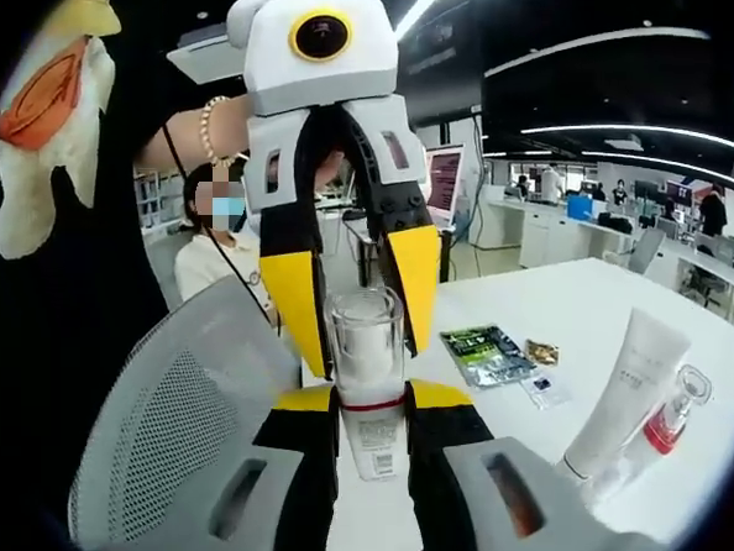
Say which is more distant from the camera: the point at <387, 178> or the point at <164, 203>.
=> point at <164, 203>
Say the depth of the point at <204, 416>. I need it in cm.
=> 18.1
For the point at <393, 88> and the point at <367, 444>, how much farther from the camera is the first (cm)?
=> 2.7
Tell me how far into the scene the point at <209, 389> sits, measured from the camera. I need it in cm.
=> 20.6
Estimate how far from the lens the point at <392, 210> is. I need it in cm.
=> 10.4
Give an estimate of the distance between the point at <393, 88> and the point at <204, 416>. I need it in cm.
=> 29.4
